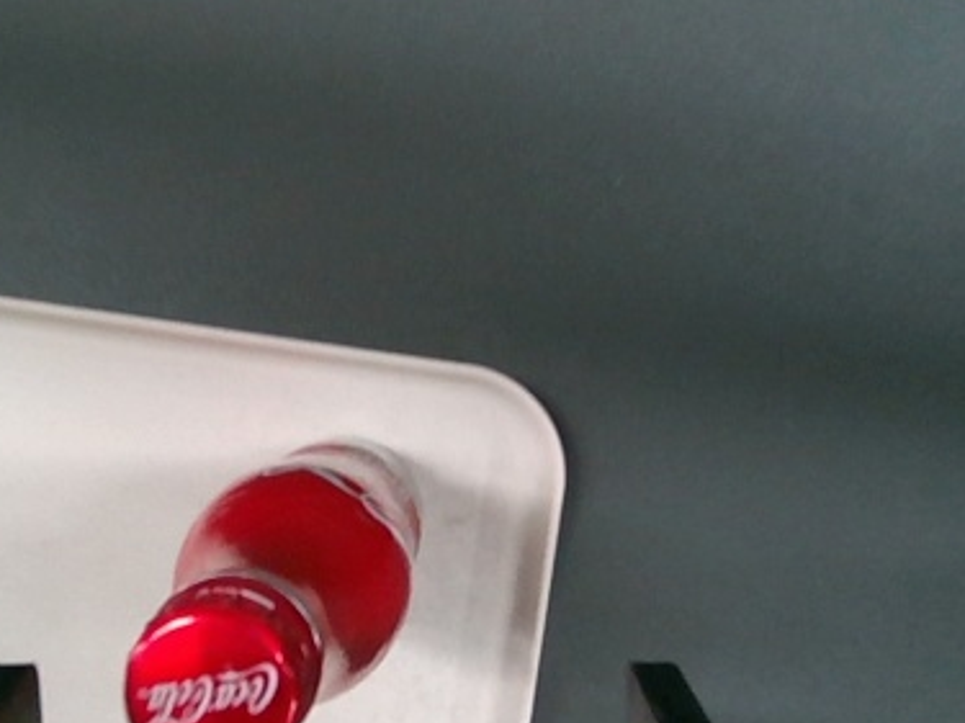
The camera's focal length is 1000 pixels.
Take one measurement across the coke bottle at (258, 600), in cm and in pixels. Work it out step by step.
Actual span ≈ 5.2 cm
Opposite edges: (178, 560), (376, 659)
Span in the image = √((376 − 178)² + (659 − 560)²) = 221 px
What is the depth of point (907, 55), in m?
0.33
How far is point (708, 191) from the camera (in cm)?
32.9
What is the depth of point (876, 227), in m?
0.33
